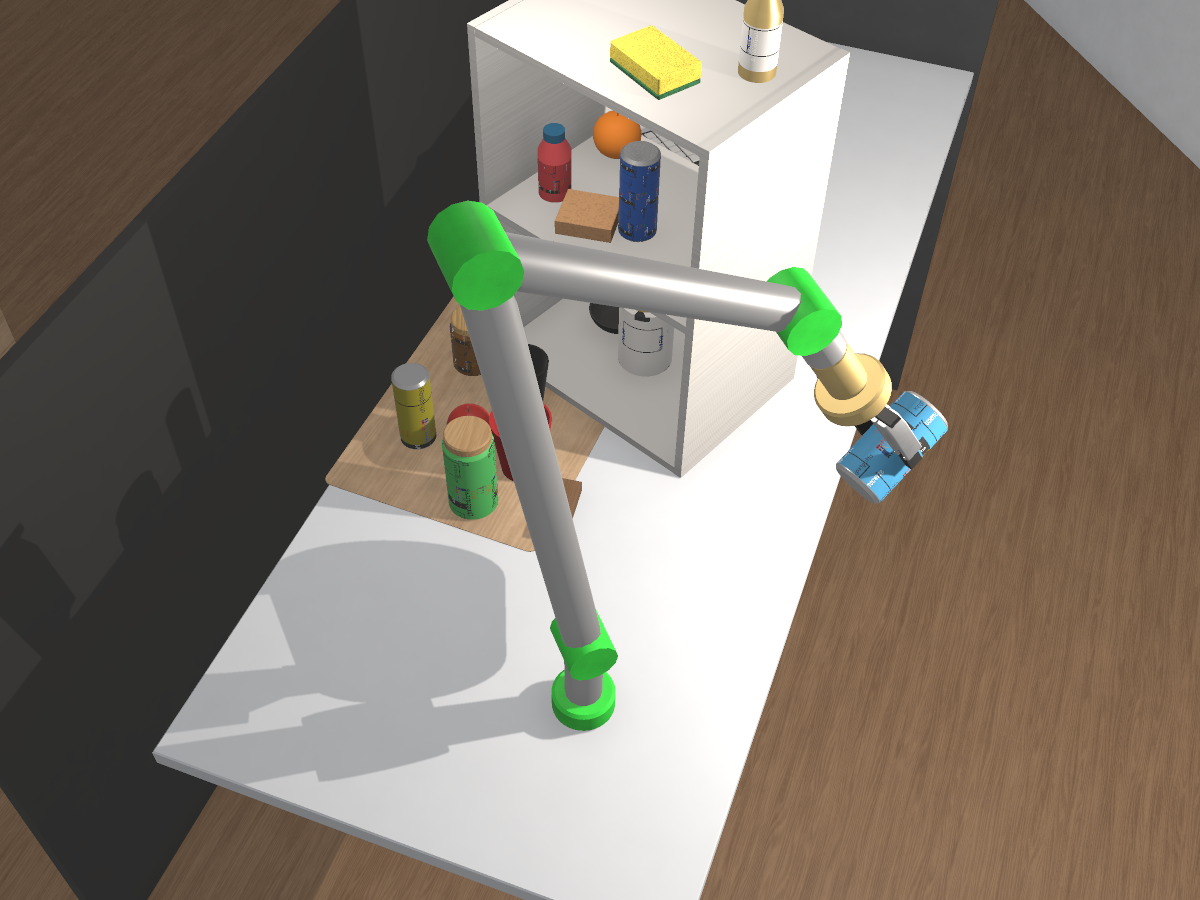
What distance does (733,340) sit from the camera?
181.6 cm

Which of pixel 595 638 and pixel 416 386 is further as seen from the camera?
pixel 416 386

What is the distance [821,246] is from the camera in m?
2.27

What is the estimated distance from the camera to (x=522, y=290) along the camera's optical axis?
110.8cm

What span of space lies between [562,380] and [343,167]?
655mm

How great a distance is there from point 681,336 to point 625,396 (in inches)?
6.25

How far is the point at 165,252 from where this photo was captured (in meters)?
1.92

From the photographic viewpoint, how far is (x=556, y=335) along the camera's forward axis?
209.9cm

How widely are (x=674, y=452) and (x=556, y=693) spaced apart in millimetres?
446

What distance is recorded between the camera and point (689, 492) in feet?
6.27

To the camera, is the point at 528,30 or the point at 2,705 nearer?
the point at 528,30

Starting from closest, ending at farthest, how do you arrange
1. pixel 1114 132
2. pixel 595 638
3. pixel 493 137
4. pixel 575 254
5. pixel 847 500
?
pixel 575 254 < pixel 595 638 < pixel 493 137 < pixel 847 500 < pixel 1114 132

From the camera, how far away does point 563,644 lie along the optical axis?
61.25 inches

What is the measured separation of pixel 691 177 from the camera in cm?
191.7

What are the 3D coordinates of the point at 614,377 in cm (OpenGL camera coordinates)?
(2.2, 11.1, -204.0)

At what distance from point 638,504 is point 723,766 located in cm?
42.0

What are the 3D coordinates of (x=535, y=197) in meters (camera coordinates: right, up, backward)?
(-0.091, 0.356, -1.883)
